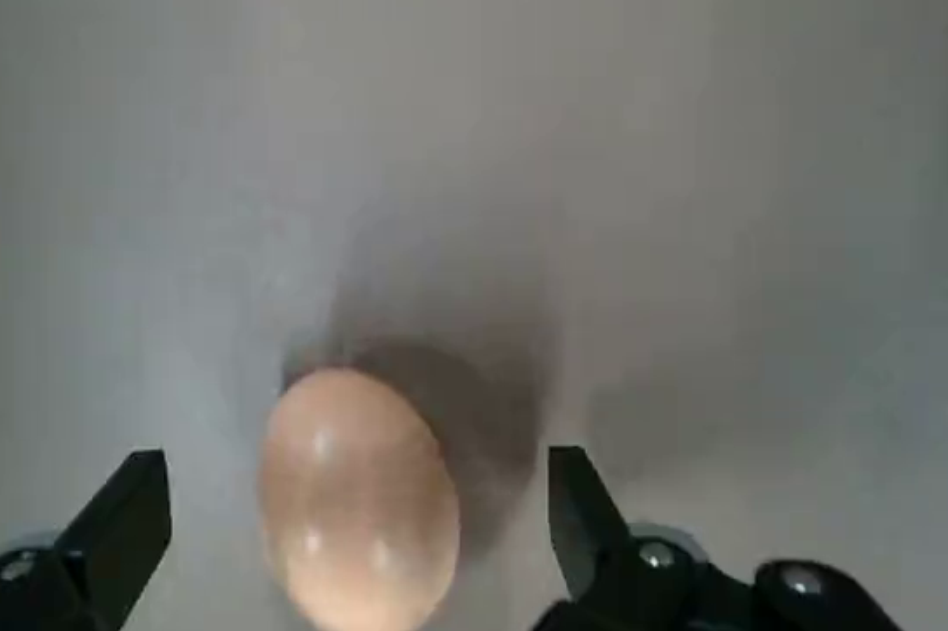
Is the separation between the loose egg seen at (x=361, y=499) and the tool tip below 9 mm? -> no
